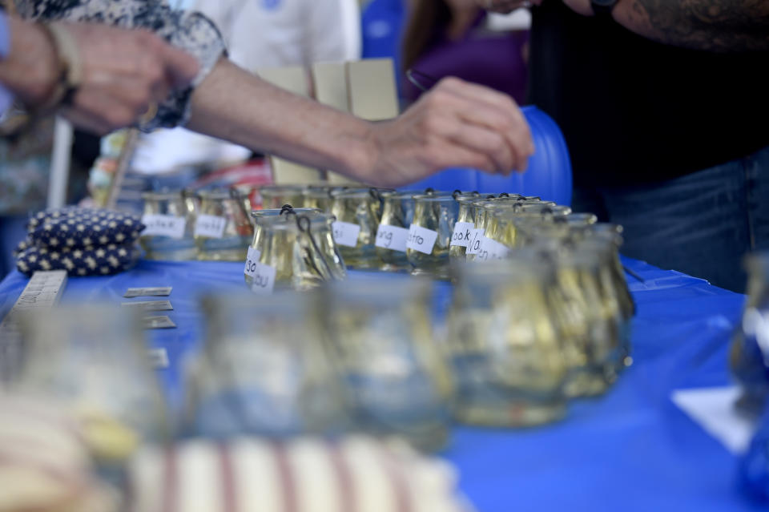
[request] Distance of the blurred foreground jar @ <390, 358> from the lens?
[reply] 0.75 m
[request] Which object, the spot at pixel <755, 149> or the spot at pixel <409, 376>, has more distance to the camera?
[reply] the spot at pixel <755, 149>
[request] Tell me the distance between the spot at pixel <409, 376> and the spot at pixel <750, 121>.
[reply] 0.77 m
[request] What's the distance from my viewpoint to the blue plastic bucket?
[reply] 1.34 m
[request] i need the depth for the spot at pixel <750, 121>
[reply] 1.38 m
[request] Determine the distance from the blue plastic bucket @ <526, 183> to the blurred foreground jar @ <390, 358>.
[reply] 0.62 m
